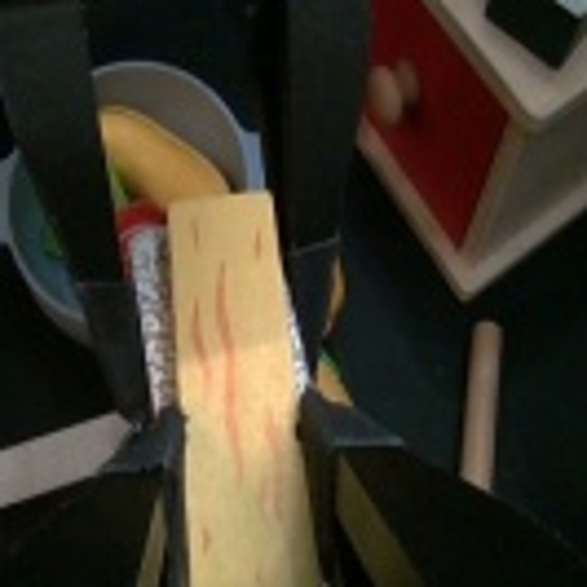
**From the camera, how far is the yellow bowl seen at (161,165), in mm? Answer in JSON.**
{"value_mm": 339}

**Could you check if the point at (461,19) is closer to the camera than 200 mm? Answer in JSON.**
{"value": false}

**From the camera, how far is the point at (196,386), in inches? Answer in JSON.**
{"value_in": 5.5}

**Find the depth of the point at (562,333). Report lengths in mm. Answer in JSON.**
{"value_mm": 365}

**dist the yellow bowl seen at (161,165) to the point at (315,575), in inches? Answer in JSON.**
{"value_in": 9.5}

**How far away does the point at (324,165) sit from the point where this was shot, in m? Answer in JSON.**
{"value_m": 0.169}

